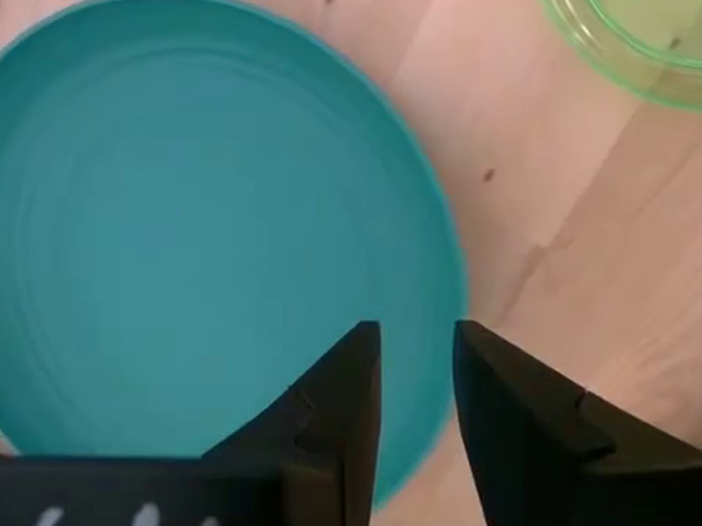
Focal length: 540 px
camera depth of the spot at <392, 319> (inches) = 9.9
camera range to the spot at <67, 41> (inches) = 9.2
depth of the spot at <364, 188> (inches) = 9.5
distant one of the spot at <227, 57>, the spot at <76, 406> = spot at <76, 406>
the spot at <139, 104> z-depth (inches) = 10.0
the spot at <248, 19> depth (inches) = 8.7
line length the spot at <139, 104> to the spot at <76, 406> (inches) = 6.5
